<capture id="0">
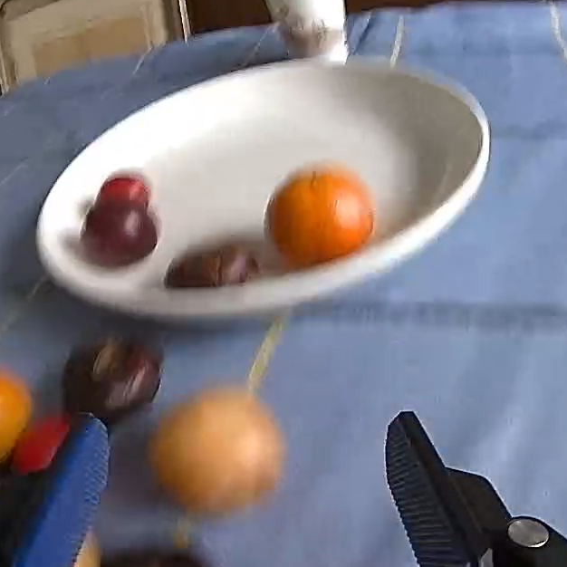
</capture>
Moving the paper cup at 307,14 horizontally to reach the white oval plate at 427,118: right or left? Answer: right
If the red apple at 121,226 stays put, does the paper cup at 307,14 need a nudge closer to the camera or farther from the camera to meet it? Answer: closer
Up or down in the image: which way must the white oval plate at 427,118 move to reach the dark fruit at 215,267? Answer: down
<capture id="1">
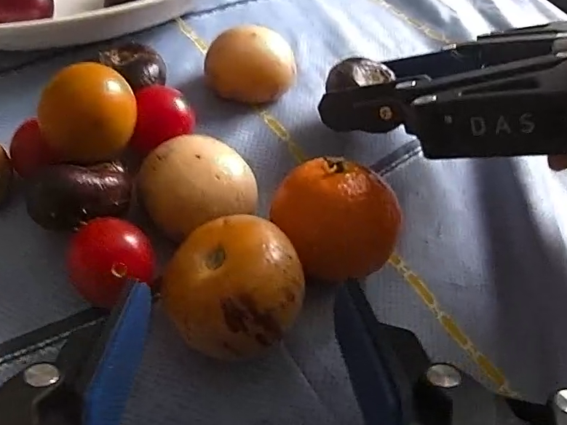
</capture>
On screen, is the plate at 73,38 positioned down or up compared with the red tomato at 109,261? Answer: up
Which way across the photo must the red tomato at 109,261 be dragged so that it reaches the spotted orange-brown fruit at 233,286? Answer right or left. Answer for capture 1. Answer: right
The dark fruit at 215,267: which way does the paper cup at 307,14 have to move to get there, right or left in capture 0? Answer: left
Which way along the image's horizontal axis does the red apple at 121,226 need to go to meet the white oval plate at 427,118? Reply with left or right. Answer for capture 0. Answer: right
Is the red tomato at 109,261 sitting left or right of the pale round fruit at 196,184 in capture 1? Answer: left
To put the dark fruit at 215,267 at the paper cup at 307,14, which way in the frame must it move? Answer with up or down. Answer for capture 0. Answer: up
